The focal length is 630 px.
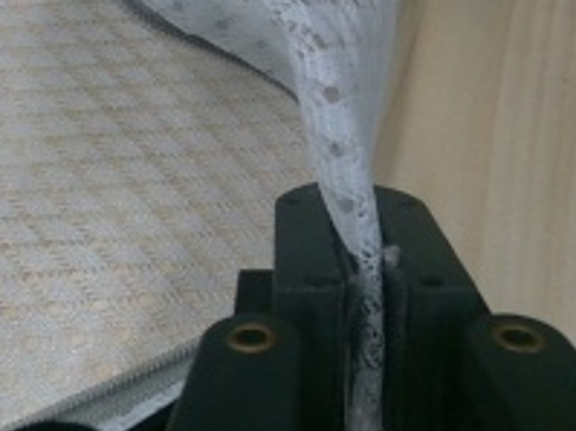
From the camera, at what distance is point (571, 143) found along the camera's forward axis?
0.128m

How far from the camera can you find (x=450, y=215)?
12.0 centimetres

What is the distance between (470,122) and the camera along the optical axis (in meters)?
0.129

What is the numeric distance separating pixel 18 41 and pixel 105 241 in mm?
50

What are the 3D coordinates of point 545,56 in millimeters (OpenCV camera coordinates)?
(57, -35, 137)

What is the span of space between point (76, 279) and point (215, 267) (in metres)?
0.025

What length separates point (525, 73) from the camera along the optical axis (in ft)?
0.442

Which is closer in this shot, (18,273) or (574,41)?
(18,273)

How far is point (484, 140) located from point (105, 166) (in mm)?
76

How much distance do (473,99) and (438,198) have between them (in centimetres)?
2.5

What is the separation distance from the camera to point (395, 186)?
12.2 cm

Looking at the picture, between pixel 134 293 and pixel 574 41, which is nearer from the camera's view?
pixel 134 293

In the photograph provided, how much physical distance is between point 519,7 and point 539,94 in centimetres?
2.4

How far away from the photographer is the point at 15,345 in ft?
0.349

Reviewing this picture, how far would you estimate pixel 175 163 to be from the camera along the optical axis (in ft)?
0.404

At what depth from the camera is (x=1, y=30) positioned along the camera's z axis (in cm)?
13.2

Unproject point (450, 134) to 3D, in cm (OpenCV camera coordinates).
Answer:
(3.3, -1.7, 12.7)

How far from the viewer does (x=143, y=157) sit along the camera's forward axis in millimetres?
123

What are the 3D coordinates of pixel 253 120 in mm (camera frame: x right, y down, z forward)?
(-7, -18, 119)

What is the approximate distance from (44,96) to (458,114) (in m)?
0.085
